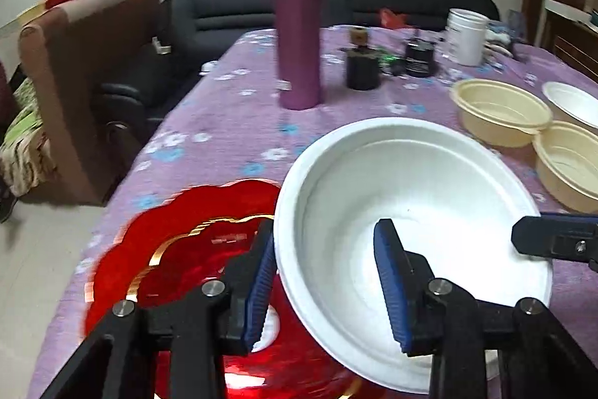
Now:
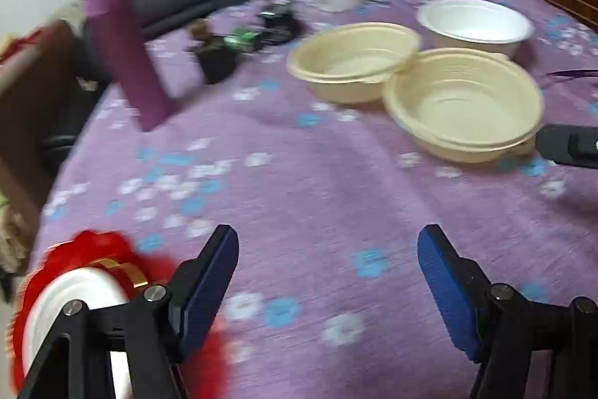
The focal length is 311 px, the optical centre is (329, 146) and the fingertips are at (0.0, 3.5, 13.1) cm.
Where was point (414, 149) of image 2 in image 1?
[543, 192]
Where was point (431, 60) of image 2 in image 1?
[557, 129]
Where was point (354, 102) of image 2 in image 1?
[497, 144]
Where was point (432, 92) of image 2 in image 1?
[551, 153]
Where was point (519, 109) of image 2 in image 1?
out of view
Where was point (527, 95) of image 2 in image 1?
out of view
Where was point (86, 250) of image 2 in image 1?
[242, 201]
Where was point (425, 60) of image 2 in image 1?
[553, 127]
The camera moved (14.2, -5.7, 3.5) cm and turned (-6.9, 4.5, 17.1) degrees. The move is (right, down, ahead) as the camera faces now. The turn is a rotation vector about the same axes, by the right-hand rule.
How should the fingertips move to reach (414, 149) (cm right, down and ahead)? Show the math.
Match in image 1: (543, 192)
Lens distortion: too large to triangulate
Depth ≈ 27.6 cm
Right of the camera ≈ 7.8 cm
Down from the camera ≈ 0.3 cm
Offset = (right, down, depth) − fingertips = (7.8, 0.3, 27.6) − (0.0, 3.5, 13.1) = (7.8, -3.2, 14.5) cm
Would the fingertips close on that exact spot? no
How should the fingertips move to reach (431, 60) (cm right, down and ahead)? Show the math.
Match in image 1: (557, 129)
Lens distortion: too large to triangulate
Depth ≈ 30.3 cm
Right of the camera ≈ 10.7 cm
Down from the camera ≈ -8.9 cm
Offset = (right, down, depth) − fingertips = (10.7, -8.9, 30.3) − (0.0, 3.5, 13.1) = (10.7, -12.4, 17.2) cm
Would the fingertips close on that exact spot? no
